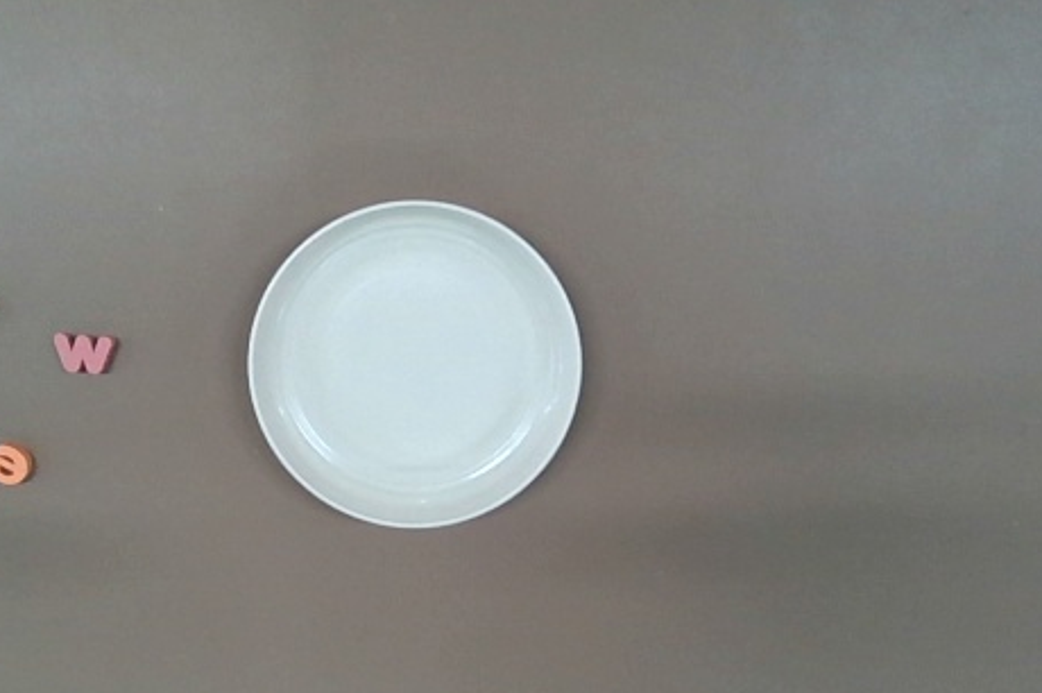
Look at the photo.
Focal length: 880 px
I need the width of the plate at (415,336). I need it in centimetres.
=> 19.8
